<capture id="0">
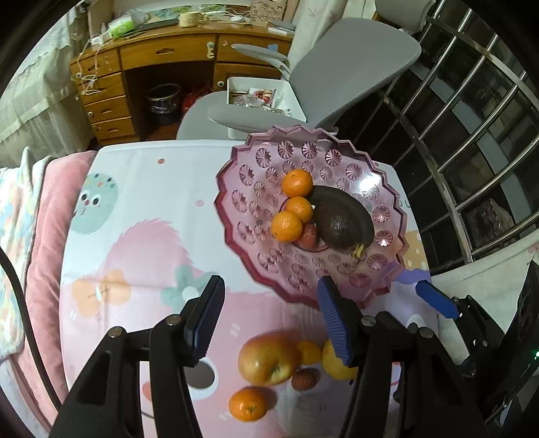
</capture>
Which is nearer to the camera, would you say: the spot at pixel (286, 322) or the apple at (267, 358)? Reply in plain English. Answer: Comparing the spot at pixel (286, 322) and the apple at (267, 358), the smaller distance from the camera belongs to the apple at (267, 358).
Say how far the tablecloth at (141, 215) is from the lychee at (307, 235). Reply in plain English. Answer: The tablecloth at (141, 215) and the lychee at (307, 235) sit about 235mm from each other.
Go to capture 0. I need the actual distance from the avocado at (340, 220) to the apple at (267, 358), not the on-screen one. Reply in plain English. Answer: Between the avocado at (340, 220) and the apple at (267, 358), the distance is 187mm.
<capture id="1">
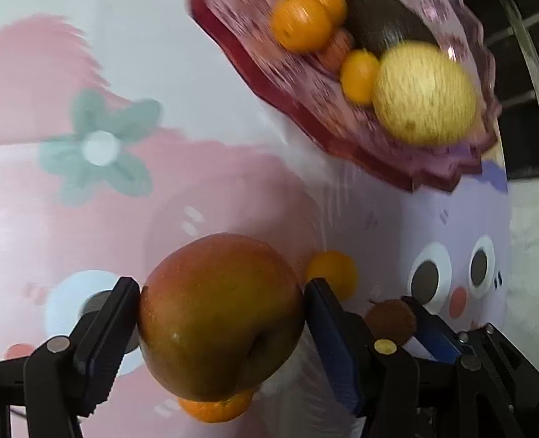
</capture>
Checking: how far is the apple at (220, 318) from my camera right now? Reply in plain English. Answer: From the lens, the apple at (220, 318) is about 86mm away.
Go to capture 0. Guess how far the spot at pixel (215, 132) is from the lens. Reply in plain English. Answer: Seen from the camera, the spot at pixel (215, 132) lies at a depth of 625mm.
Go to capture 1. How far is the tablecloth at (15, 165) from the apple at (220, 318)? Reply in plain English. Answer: From the tablecloth at (15, 165) to the apple at (220, 318) it is 149mm.
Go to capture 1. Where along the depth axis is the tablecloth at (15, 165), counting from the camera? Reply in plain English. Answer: The range from the camera to the tablecloth at (15, 165) is 134mm.
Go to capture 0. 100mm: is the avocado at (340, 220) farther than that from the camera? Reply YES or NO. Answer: YES
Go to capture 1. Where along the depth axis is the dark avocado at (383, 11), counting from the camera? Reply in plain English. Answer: From the lens, the dark avocado at (383, 11) is about 175mm away.
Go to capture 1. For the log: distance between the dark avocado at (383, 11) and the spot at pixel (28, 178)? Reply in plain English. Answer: As the crow flies, the dark avocado at (383, 11) to the spot at pixel (28, 178) is 253mm.
